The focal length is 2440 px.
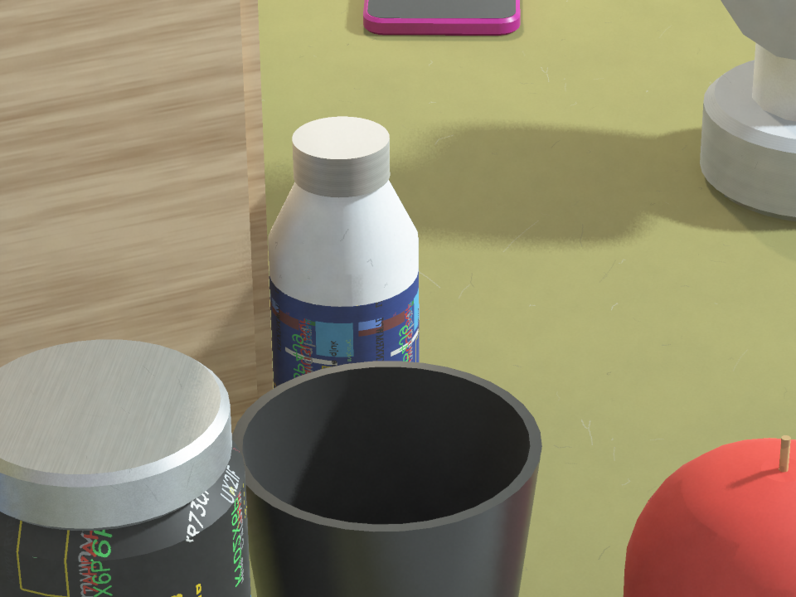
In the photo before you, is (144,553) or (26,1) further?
(26,1)

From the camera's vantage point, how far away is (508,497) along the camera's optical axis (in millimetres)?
594

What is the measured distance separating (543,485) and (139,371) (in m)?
0.247

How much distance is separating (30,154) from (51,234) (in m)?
0.027

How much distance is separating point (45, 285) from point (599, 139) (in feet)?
1.139

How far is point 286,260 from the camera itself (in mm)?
754

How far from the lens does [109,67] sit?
0.698 meters

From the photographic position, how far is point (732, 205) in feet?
3.137

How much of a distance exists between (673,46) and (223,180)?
0.407 meters

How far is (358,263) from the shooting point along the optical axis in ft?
2.454

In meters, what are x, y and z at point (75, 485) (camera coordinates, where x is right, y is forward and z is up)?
(-0.070, 0.532, -0.041)

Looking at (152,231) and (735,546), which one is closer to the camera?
(735,546)

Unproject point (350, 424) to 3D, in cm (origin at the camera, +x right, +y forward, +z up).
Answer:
(-1.3, 65.2, -3.4)

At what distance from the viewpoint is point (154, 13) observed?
0.696 m

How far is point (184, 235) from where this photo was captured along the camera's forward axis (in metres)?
0.734

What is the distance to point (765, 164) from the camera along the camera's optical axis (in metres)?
0.934
